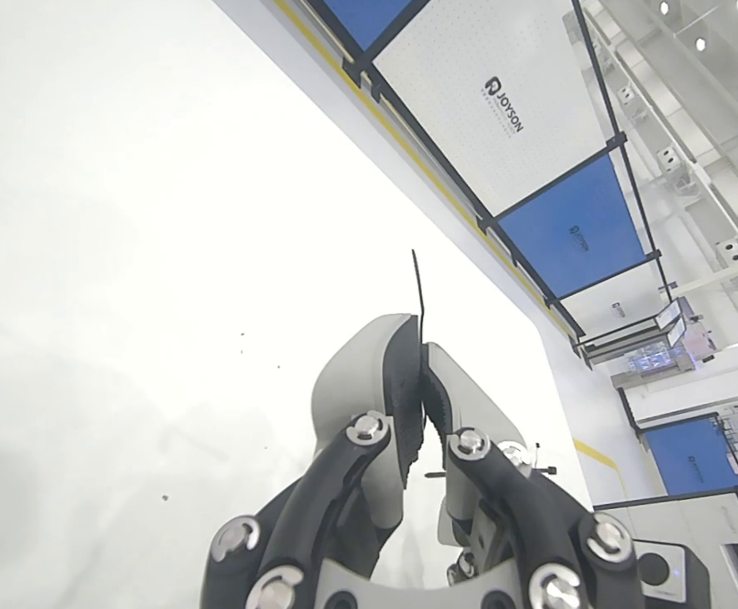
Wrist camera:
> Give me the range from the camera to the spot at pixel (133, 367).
Around 183 mm.
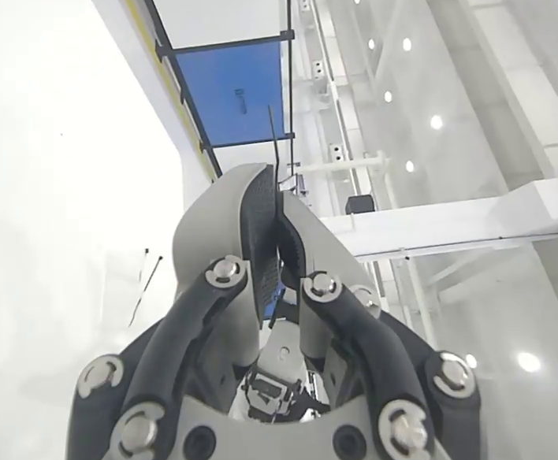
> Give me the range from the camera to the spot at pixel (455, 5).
Around 5346 mm.
